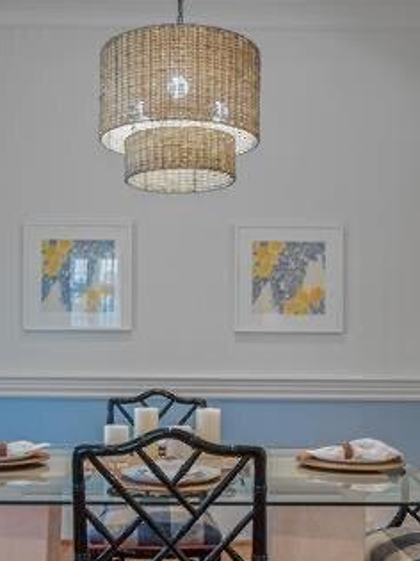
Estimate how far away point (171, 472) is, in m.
2.117
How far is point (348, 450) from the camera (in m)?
2.373
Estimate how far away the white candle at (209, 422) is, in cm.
243.9
